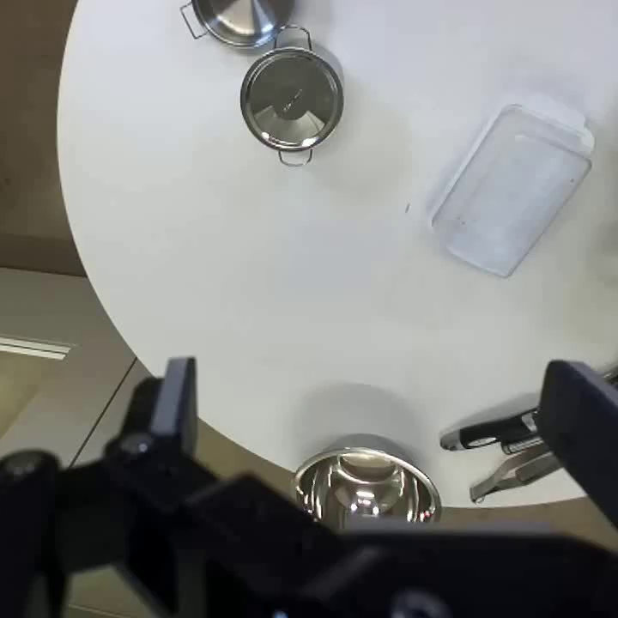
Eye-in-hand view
Out of the steel bowl near column 360, row 481 and the lid near column 291, row 93, closest to the camera is the lid.
The lid near column 291, row 93 is roughly 3.7 inches across.
A straight line from the steel bowl near column 360, row 481 to the lid near column 291, row 93 would be 21.0 inches long.
